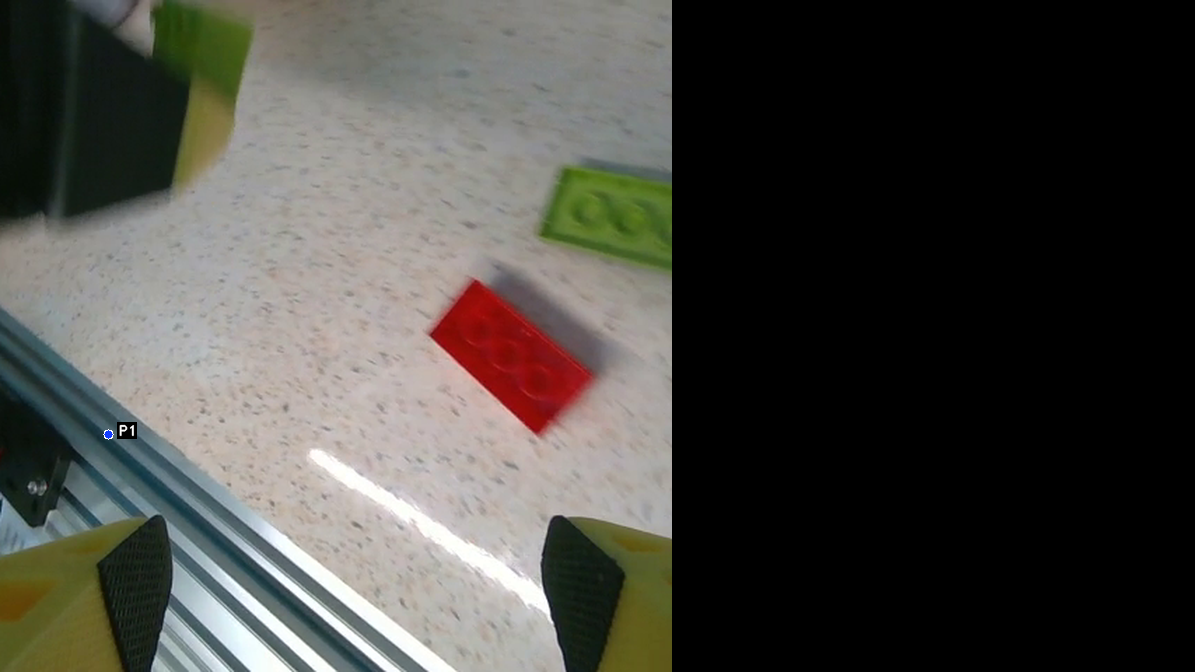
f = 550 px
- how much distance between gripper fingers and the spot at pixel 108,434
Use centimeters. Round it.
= 34
